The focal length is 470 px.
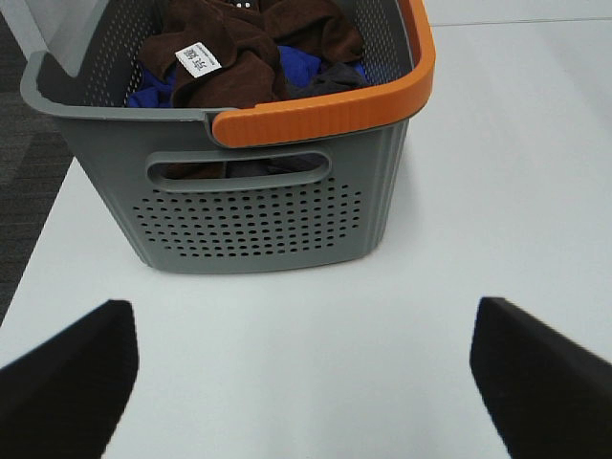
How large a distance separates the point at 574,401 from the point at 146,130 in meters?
0.26

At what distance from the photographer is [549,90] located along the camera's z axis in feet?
1.93

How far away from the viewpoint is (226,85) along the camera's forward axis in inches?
15.73

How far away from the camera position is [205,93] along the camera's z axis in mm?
405

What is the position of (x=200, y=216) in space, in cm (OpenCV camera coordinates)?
(-7.8, 0.6, 35.2)

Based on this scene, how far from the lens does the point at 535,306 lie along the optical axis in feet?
1.31

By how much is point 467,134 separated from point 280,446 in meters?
0.38

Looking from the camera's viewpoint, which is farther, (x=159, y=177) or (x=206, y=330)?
(x=206, y=330)

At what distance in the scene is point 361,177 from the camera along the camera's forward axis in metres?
0.34

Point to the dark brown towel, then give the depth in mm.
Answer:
(245, 43), 436 mm

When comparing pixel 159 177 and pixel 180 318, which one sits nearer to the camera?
pixel 159 177

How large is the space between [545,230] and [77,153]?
40.4cm

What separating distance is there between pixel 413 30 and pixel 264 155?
14.0cm

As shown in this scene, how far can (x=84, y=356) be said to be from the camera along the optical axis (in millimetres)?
94

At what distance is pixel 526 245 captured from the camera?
1.441 ft

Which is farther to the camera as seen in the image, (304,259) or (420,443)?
(304,259)

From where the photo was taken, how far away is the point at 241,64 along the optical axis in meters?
0.41

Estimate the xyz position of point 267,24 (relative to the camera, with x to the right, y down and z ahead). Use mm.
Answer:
(-43, -215, 553)
